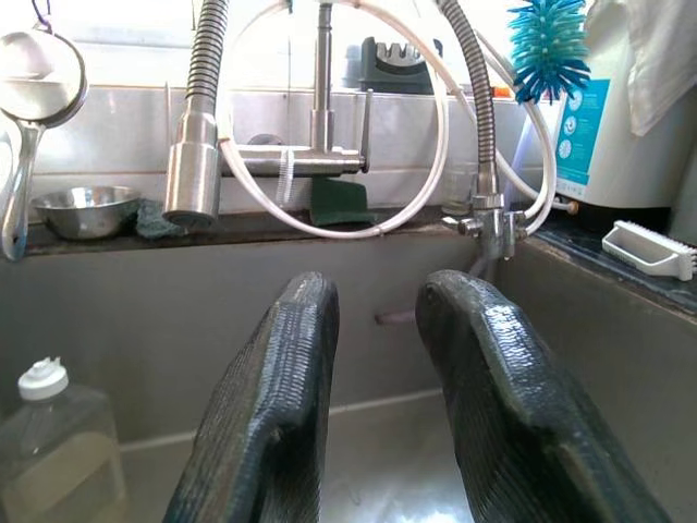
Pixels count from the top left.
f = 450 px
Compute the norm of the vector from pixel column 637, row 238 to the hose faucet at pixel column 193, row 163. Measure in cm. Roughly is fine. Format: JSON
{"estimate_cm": 37}
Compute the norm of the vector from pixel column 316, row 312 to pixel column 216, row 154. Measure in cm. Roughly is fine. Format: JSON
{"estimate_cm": 15}
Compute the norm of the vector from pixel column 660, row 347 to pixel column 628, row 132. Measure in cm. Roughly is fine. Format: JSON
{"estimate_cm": 21}
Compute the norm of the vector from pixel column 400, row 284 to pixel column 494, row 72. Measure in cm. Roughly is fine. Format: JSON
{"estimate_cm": 23}
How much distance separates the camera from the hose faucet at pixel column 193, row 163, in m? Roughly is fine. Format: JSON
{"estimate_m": 0.19}
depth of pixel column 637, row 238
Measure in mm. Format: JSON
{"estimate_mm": 374}
